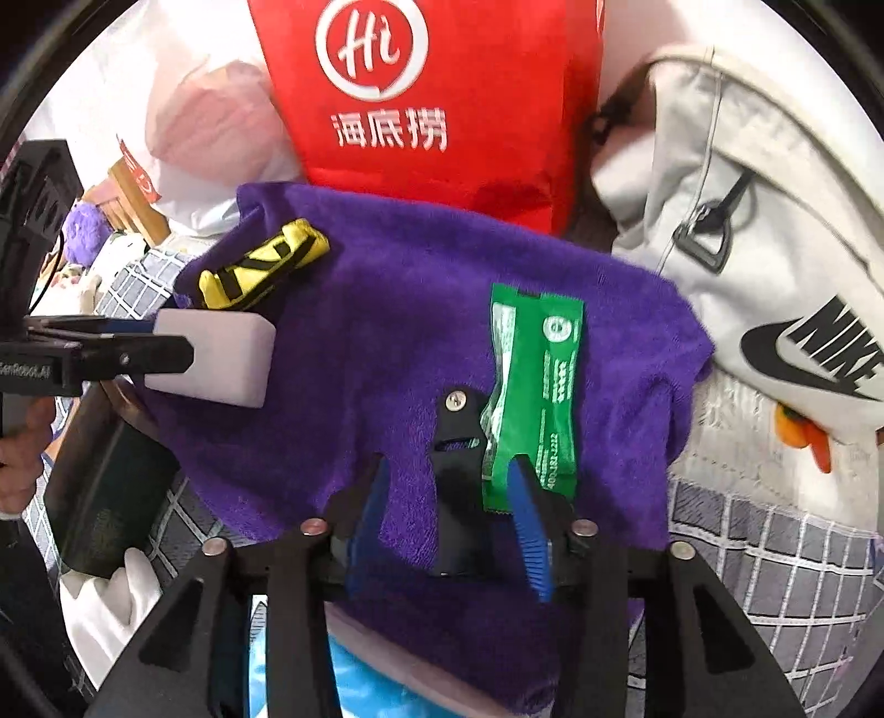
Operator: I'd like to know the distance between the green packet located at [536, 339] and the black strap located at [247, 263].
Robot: roughly 8.7 inches
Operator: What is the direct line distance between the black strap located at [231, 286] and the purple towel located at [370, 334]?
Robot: roughly 4.6 inches
